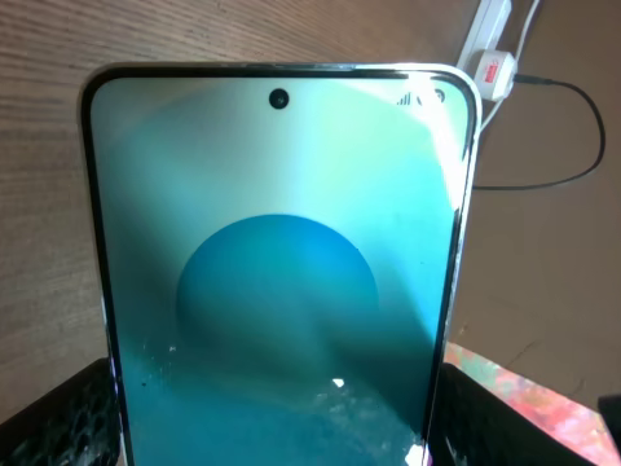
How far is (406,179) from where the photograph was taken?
74 mm

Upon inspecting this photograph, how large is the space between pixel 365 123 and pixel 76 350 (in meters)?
0.173

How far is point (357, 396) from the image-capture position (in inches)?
3.38

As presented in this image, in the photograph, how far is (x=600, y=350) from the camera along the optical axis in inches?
32.43

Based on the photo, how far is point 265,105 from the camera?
2.72 inches

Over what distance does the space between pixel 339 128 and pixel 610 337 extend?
37.09 inches

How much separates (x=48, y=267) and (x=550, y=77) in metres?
0.854

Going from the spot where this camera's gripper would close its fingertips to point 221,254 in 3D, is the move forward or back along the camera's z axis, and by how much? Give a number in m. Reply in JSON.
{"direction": "back", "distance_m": 0.018}

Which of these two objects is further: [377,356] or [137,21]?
[137,21]

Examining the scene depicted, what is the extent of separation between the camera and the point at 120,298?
77mm

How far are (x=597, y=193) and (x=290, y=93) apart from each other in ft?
2.836

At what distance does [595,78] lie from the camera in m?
0.739

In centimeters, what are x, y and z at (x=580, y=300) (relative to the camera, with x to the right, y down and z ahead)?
(50.1, 12.7, 82.0)

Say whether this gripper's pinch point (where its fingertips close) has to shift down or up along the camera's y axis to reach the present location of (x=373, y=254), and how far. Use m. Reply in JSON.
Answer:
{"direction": "up", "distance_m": 0.030}

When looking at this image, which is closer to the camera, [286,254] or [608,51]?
[286,254]

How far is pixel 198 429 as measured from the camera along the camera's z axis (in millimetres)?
86

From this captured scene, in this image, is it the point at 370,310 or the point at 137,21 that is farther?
the point at 137,21

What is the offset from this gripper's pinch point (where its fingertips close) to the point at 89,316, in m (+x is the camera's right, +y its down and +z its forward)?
(-0.089, 0.003, 0.083)

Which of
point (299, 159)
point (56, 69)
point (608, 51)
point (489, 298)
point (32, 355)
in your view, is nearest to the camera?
point (299, 159)

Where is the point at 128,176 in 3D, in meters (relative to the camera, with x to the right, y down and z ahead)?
(-0.032, -0.010, 0.071)

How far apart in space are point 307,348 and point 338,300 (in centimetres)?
1.2

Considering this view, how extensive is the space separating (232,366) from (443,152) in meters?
0.057

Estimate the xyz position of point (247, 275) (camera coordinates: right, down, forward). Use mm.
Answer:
(-12, 8, 78)

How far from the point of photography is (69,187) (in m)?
0.146

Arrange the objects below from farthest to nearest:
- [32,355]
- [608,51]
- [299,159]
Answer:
1. [608,51]
2. [32,355]
3. [299,159]

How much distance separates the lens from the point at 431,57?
0.408 meters

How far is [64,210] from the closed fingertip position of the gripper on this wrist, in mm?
107
